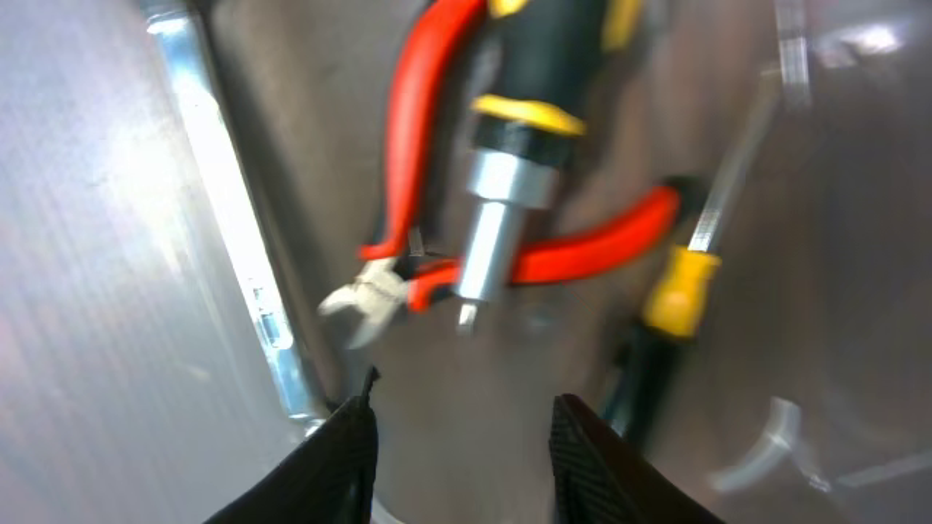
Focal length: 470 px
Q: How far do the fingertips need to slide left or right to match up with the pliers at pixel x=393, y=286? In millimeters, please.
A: left 19
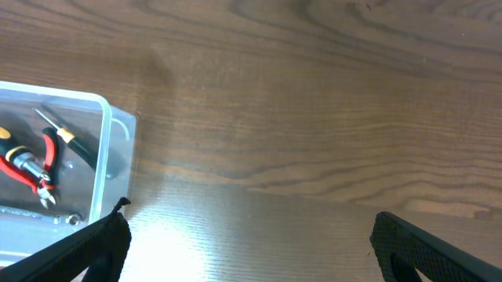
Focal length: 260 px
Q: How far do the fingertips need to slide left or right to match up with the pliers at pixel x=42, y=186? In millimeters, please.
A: left 279
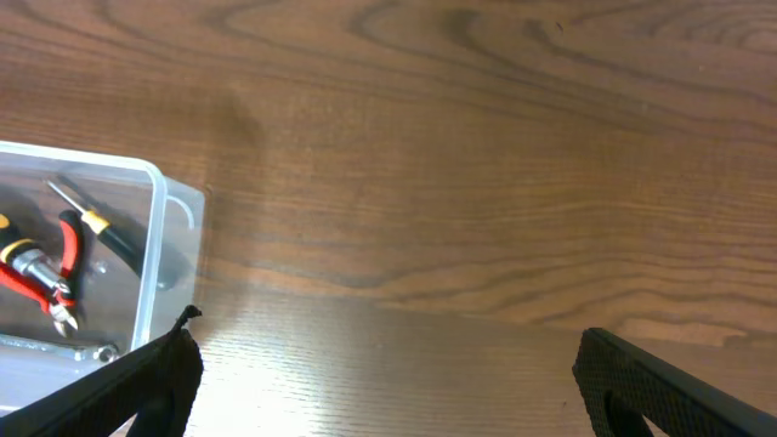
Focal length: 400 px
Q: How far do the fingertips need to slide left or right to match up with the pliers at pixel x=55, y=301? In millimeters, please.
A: left 285
